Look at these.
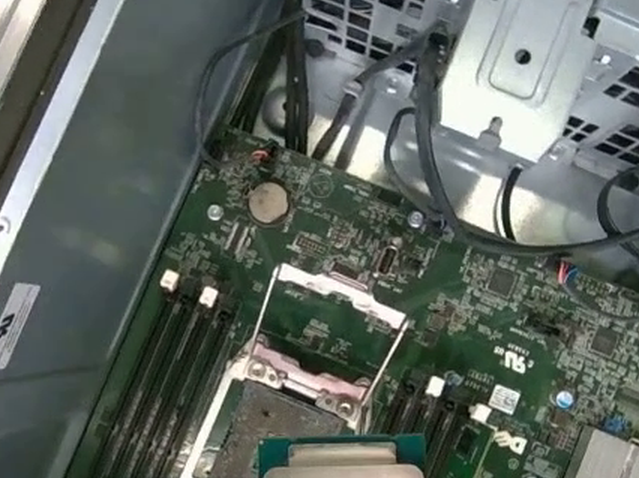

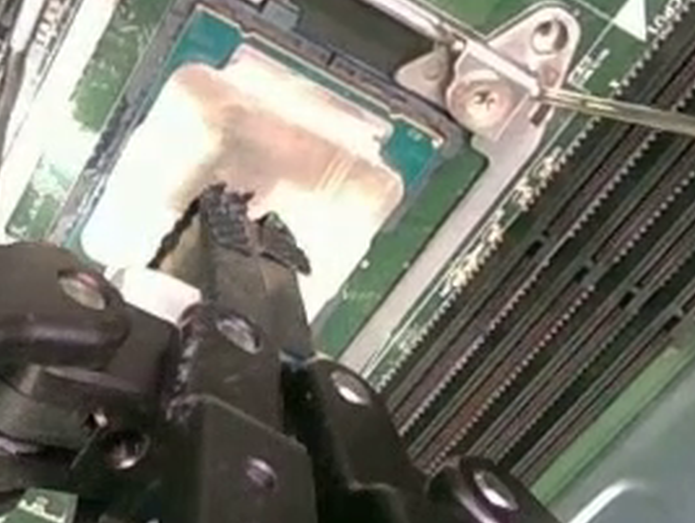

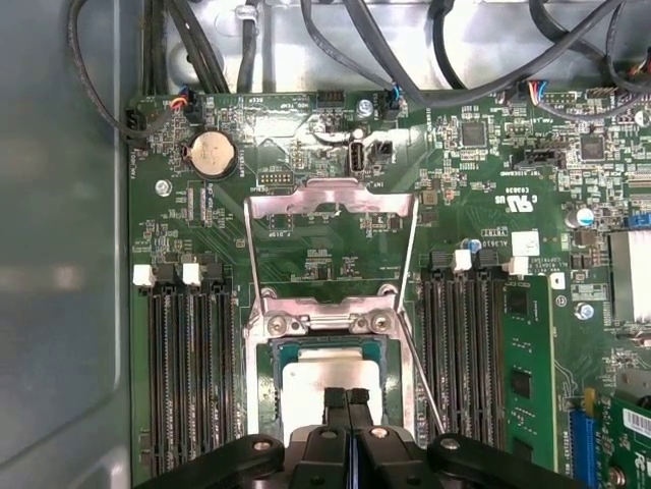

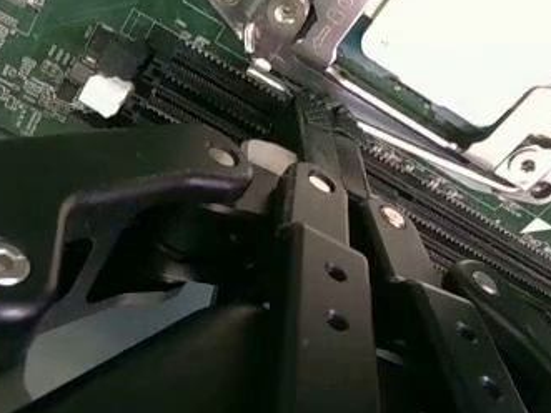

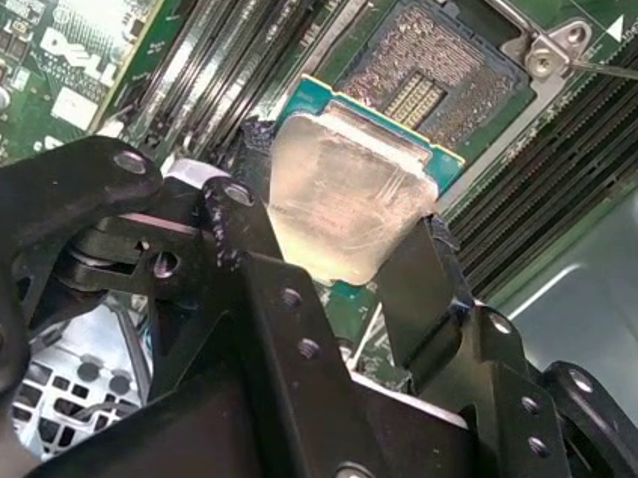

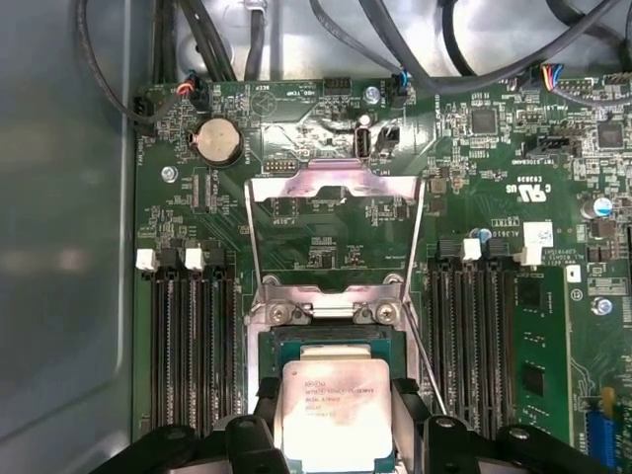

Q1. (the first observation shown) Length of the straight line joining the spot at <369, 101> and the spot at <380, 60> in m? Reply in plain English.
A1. 0.021 m

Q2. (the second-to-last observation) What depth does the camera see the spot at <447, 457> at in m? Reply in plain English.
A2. 0.086 m from the camera.

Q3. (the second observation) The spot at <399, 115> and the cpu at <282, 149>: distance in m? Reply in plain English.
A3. About 0.019 m apart.

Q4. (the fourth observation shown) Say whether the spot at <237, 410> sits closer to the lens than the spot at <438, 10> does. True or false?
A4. True.

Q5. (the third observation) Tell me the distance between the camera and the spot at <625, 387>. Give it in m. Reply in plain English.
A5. The spot at <625, 387> sits about 0.162 m away.

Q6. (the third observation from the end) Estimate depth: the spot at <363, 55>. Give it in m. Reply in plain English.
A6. Maybe 0.146 m.

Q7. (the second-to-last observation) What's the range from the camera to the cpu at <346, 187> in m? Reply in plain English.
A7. Roughly 0.148 m.

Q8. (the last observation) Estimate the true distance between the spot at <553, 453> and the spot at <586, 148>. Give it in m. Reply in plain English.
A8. The distance is about 0.143 m.

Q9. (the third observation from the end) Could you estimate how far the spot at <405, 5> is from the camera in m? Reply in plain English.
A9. 0.135 m or so.

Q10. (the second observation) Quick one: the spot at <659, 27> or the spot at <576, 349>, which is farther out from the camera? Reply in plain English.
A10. Farther: the spot at <576, 349>

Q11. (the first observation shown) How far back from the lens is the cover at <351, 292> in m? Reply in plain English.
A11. 0.249 m or so.

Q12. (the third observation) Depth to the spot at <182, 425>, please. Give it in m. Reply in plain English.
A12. Roughly 0.180 m from the viewpoint.

